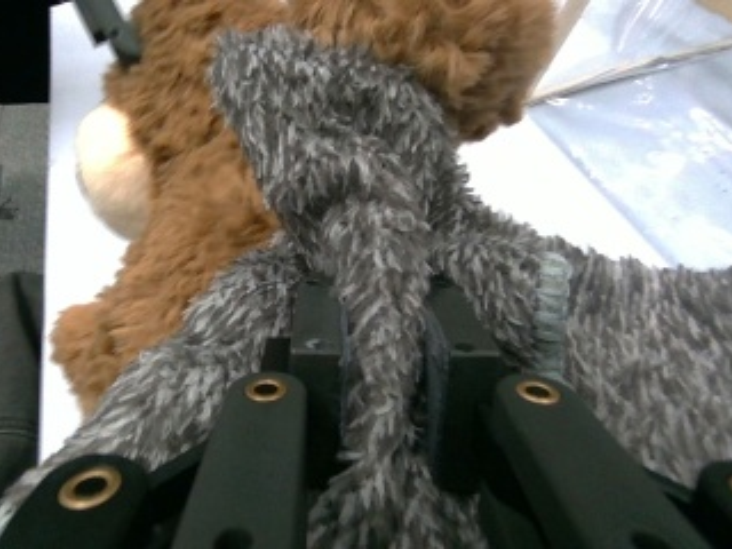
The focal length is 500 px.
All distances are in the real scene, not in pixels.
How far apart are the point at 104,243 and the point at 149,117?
0.12 m

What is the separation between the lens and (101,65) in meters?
0.37

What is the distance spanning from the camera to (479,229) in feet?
0.40

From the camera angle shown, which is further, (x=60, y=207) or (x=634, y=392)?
(x=60, y=207)

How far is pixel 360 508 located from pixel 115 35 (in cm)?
18.0

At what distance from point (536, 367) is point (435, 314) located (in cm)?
2.6

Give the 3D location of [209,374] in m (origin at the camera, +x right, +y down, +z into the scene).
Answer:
(-0.028, 0.018, 0.086)

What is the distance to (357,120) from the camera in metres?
0.12

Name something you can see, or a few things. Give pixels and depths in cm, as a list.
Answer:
- bear (184, 172): 16.8 cm

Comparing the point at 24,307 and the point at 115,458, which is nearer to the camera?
the point at 115,458

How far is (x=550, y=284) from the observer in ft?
0.32

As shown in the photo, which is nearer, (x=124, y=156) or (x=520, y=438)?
(x=520, y=438)

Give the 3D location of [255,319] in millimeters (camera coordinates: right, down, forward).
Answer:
(-22, 9, 96)

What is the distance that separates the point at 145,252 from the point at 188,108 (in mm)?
53

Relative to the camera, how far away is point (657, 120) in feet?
1.08

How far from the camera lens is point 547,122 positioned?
1.076ft

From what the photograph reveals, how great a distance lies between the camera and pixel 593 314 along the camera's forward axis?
4.07 inches

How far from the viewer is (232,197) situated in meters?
0.16
